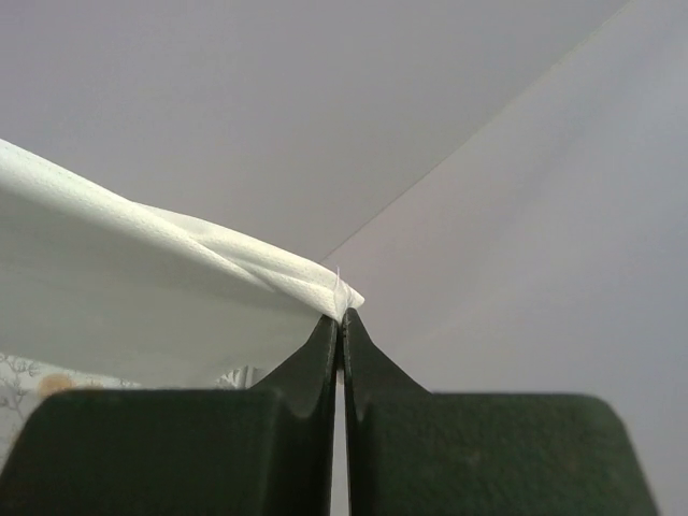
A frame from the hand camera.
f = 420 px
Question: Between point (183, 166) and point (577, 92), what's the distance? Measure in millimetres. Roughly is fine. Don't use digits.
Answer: Four hundred ninety-nine millimetres.

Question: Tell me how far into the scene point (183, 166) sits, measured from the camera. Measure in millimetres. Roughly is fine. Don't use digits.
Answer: Five hundred ninety-one millimetres.

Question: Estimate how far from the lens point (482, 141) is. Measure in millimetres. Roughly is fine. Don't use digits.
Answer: Five hundred thirty-seven millimetres.

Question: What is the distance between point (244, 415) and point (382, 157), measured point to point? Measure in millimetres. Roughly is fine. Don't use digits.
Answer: Five hundred seventy-seven millimetres.

